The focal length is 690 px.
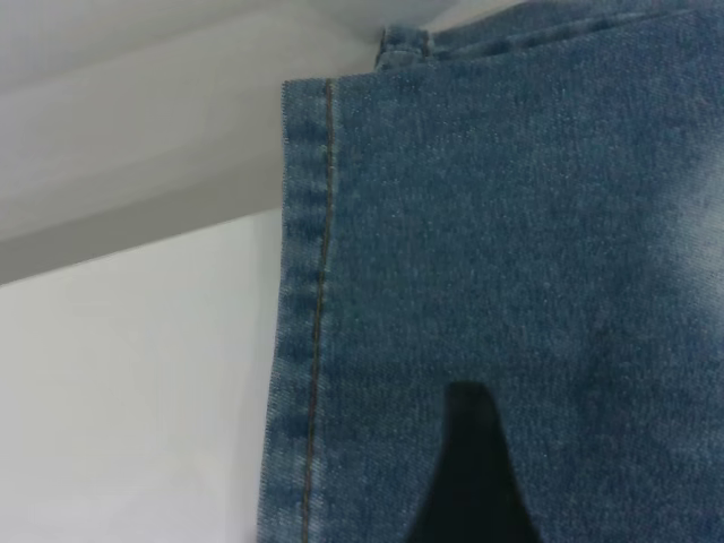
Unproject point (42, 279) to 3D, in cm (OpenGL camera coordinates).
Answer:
(-12.6, 0.0, -27.0)

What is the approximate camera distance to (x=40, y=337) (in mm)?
262

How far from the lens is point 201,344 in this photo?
0.257 m

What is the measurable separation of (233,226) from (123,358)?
0.064m

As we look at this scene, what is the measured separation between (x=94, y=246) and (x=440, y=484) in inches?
8.78

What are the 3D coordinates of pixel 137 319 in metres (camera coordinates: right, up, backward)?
(-0.087, -0.015, -0.262)

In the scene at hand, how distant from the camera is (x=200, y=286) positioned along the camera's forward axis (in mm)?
264

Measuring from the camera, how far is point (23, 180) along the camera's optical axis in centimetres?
28.9

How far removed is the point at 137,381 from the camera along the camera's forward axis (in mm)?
254

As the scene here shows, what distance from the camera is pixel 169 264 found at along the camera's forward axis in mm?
267

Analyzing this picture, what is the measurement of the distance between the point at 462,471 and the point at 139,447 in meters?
0.181

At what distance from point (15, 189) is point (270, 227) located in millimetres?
111

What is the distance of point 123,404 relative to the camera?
0.252m

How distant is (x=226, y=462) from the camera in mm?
243

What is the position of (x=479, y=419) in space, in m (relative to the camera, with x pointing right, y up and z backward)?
(0.018, -0.022, -0.111)

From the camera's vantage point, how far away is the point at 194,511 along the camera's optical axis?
0.239m

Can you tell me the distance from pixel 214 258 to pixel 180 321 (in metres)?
0.027

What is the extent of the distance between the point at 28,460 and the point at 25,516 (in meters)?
0.019
